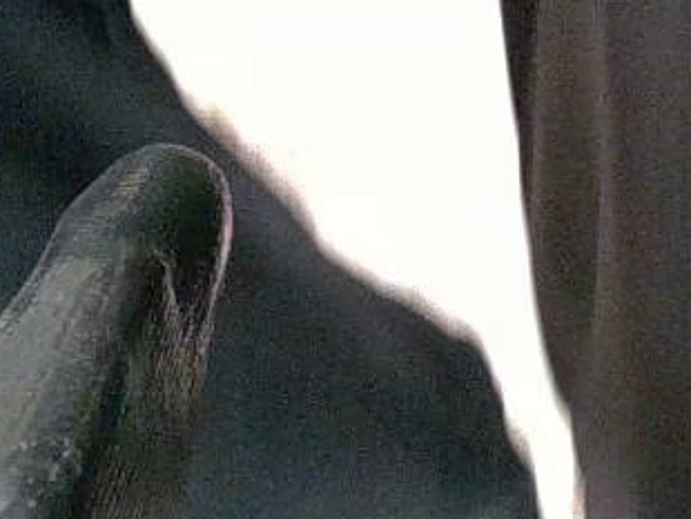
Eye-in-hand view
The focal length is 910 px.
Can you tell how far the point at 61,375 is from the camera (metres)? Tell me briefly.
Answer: Maybe 0.063 m.
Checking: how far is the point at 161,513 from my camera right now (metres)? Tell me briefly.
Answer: It's 0.077 m away.
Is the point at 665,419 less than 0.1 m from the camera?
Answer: Yes.
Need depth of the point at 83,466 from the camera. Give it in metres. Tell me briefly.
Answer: Roughly 0.061 m from the viewpoint.
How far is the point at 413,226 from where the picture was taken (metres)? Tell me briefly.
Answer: It's about 0.850 m away.
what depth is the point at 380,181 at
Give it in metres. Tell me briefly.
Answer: Its depth is about 0.881 m.
